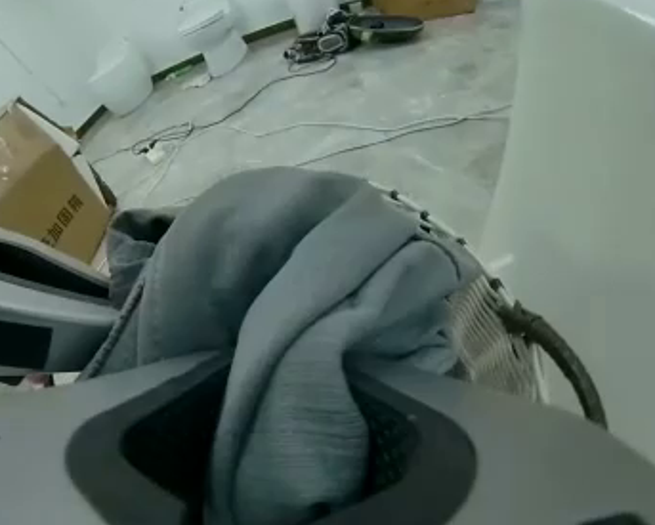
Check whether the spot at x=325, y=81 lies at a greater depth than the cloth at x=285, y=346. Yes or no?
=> yes
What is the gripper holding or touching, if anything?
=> A bunched-up grey cloth or garment.
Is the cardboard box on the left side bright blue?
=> No, it's brown.
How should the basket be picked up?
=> Lift it by its dark handle, keeping it level.
